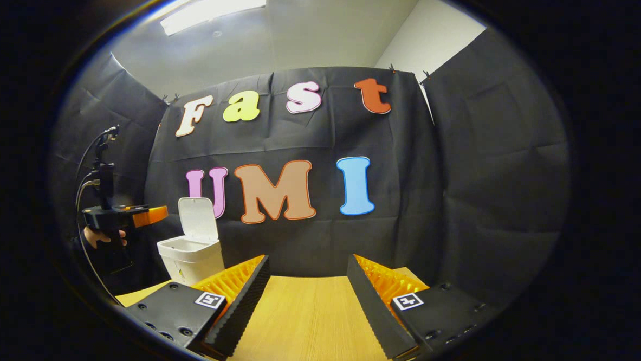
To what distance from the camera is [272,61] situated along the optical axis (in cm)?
159.1

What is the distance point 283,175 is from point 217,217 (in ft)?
1.425

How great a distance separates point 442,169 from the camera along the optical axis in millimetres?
809

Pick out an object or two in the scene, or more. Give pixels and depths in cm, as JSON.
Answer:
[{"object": "table", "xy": [302, 317], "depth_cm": 39.5}]

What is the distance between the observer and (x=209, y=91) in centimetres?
94.6

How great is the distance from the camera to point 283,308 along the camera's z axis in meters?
0.440

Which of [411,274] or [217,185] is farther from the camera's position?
[217,185]

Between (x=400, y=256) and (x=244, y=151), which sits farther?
(x=244, y=151)

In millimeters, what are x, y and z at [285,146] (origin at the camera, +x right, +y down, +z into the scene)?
(-166, -190, 835)

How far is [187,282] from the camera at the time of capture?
14.07 inches

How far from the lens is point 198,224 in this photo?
1.896 feet

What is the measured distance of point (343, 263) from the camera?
0.747m

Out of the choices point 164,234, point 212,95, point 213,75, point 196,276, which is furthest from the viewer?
point 213,75

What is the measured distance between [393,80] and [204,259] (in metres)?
1.395

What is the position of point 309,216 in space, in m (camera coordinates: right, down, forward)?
(-0.047, 0.181, 0.783)

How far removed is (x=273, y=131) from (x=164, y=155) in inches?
32.70

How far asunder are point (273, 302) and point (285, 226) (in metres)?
0.392

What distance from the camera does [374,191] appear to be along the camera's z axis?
2.600 feet
